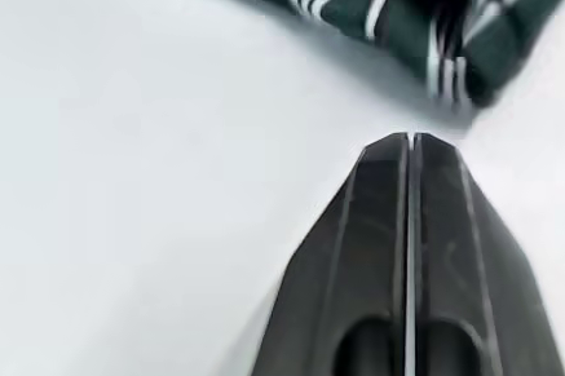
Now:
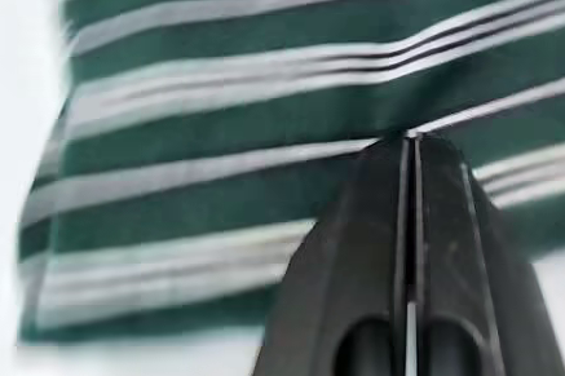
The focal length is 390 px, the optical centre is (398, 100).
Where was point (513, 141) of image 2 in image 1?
out of view
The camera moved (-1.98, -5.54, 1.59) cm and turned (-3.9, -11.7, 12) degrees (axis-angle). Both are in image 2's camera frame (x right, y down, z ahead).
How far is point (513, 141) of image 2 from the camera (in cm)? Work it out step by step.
In image 1: out of view, so can't triangulate
Depth by eye ≈ 9.4 cm
